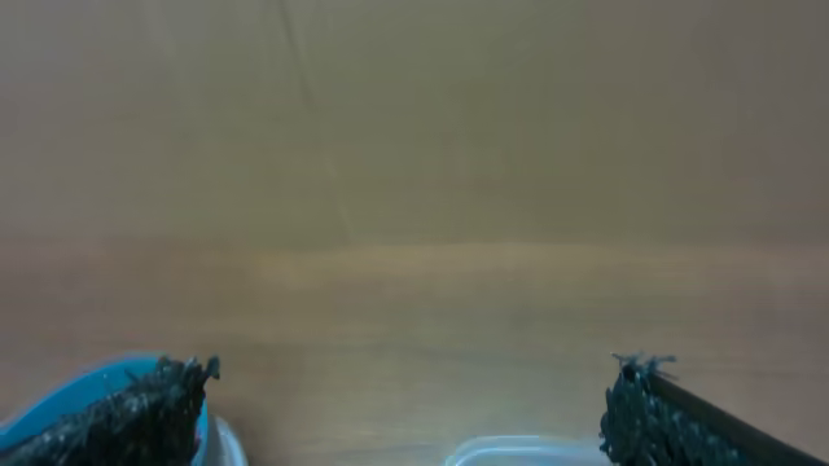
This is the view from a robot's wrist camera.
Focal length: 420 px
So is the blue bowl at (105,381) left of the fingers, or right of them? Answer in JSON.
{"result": "left"}

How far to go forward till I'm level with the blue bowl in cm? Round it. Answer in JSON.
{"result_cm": 17}

